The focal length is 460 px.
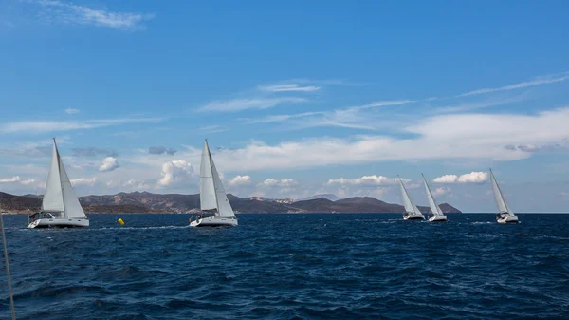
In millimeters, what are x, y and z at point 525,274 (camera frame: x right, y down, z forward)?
(14816, 7044, 28219)

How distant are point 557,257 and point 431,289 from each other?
18.8m

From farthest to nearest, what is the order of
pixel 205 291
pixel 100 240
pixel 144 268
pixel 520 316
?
1. pixel 100 240
2. pixel 144 268
3. pixel 205 291
4. pixel 520 316

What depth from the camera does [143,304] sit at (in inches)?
778

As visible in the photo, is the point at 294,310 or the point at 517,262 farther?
the point at 517,262

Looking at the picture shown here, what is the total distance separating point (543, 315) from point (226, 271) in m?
18.2

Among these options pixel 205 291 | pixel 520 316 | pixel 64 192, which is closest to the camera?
pixel 520 316

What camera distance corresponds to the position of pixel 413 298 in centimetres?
2133

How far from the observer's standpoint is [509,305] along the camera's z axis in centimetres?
2000

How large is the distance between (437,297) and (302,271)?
33.4 feet

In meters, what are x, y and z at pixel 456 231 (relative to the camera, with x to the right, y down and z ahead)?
(29.51, 12.19, 78.81)

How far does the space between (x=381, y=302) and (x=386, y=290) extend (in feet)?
9.82

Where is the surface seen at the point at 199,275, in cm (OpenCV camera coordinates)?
(-508, 693, 2753)

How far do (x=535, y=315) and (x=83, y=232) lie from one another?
6773 centimetres

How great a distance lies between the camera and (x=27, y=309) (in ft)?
62.1

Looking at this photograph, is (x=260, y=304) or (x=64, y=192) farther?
(x=64, y=192)

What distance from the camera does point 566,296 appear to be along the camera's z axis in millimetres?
21688

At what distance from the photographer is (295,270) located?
1185 inches

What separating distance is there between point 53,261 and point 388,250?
28.2 m

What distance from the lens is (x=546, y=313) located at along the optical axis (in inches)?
730

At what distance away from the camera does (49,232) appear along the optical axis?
2827 inches

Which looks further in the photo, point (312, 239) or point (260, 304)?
point (312, 239)

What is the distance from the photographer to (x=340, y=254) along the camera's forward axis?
39875mm
